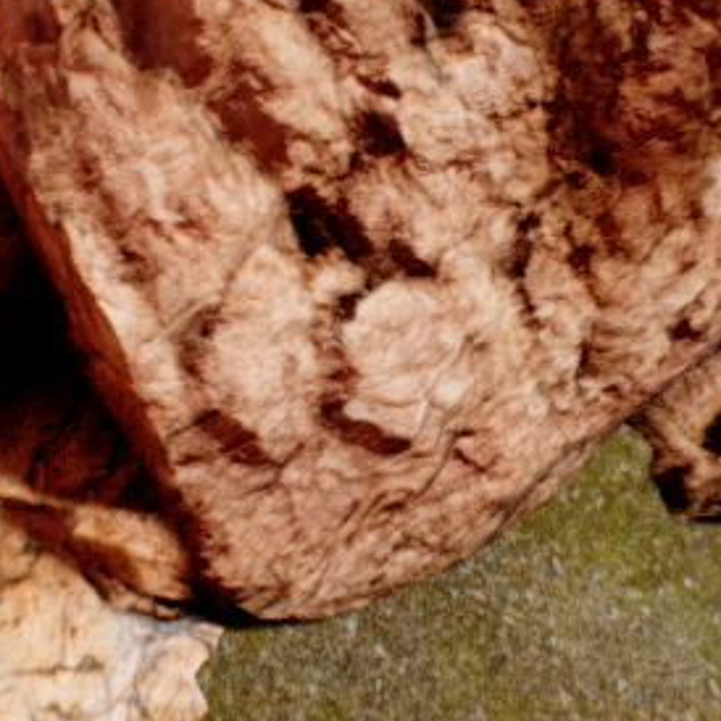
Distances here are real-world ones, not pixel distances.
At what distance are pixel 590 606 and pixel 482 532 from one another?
3.53 ft

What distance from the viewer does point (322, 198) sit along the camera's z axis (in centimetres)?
508

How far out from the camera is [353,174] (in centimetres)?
502

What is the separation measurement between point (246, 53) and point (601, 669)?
5.12 metres

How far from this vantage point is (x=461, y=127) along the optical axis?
484 cm

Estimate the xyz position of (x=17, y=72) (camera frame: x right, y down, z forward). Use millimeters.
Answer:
(-2108, -1800, 5405)

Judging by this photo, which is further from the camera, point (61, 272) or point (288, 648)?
point (288, 648)

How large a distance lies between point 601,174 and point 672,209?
558mm

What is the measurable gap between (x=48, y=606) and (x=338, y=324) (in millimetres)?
3076

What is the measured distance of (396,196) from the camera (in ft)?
16.4

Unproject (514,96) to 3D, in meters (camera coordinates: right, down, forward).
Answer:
(0.90, -1.53, 4.76)

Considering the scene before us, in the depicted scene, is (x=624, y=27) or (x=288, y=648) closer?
(x=624, y=27)

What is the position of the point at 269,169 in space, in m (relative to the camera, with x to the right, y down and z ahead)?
(-0.52, -1.14, 5.03)

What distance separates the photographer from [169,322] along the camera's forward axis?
5.26m

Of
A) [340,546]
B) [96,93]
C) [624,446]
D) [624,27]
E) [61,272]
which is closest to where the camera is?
[624,27]

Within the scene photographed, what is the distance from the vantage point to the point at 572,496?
6604 millimetres

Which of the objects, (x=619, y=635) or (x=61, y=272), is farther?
(x=619, y=635)

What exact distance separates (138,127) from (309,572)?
327 centimetres

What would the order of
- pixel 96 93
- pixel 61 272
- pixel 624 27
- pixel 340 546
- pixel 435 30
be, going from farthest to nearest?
pixel 340 546 → pixel 61 272 → pixel 96 93 → pixel 435 30 → pixel 624 27

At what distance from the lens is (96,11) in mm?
5074

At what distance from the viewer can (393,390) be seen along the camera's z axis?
531cm

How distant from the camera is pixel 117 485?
607 centimetres

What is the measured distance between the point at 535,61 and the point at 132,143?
2.40 m
